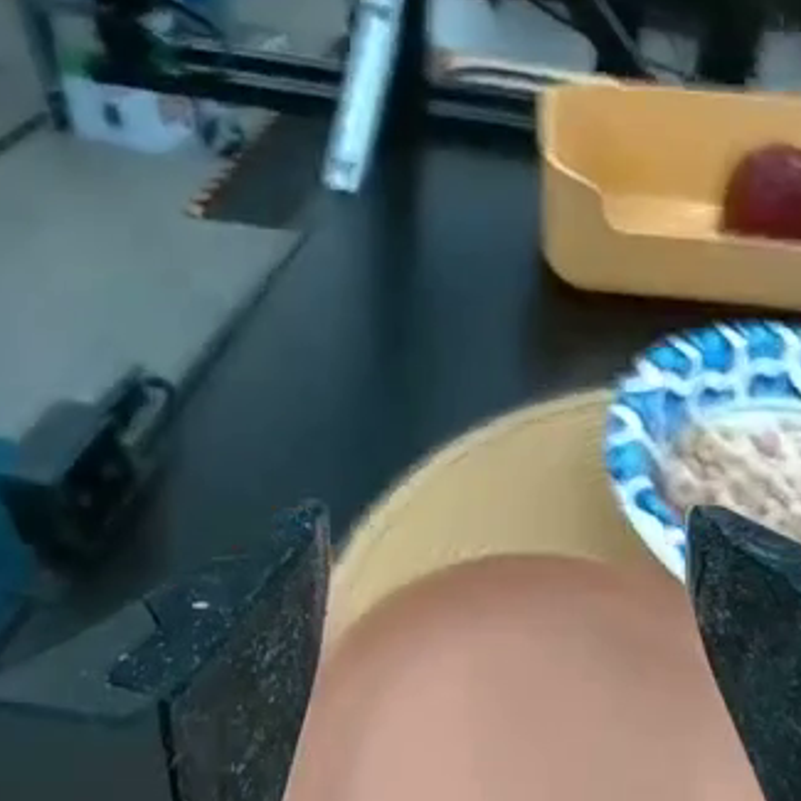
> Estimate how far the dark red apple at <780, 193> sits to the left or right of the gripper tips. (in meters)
Should be 0.178 meters right.
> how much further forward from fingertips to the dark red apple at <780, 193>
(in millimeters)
Around 364 millimeters forward.
